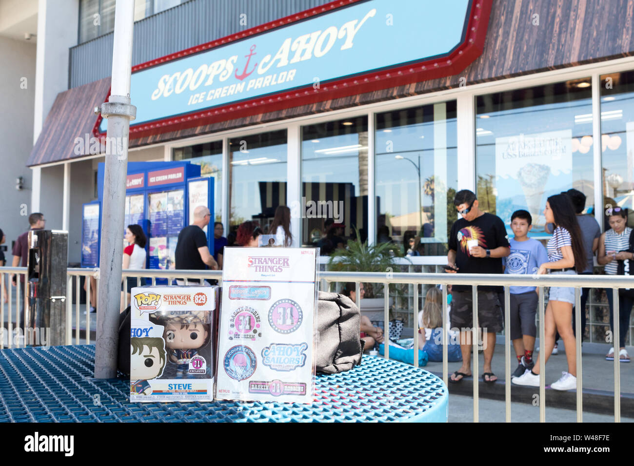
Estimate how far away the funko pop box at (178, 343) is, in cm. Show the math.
Opposite edges: (173, 286), (173, 401)
Physical size ≈ 36.5 cm
Size in the image = 401 − 286 = 115 px
Focal length ≈ 540 px
Distance = focal length × physical size ÷ size in the image = 540 × 36.5 ÷ 115 = 171.4 cm
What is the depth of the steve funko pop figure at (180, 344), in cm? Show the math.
Opposite edges: (180, 311), (180, 378)
Physical size ≈ 21.2 cm
Size in the image = 378 − 311 = 67 px
Distance = focal length × physical size ÷ size in the image = 540 × 21.2 ÷ 67 = 170.9 cm
